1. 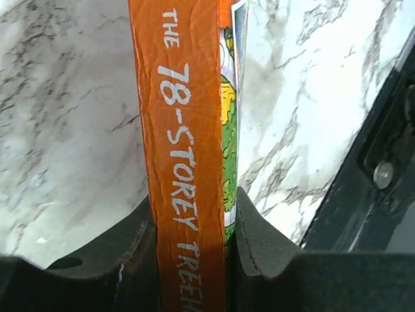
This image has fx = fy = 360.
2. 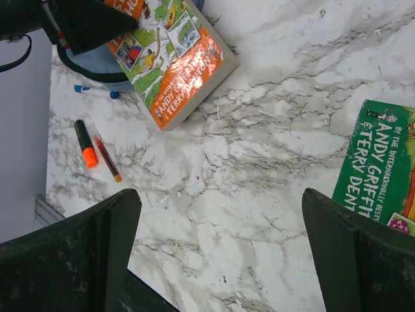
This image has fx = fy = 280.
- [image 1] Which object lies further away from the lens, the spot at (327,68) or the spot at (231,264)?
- The spot at (327,68)
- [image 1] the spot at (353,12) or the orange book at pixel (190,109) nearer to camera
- The orange book at pixel (190,109)
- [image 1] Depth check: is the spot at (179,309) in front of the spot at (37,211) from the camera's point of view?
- Yes
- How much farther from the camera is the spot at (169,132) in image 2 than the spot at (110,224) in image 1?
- 7.6 inches
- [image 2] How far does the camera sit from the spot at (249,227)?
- About 13.2 inches
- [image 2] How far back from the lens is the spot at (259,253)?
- About 12.9 inches
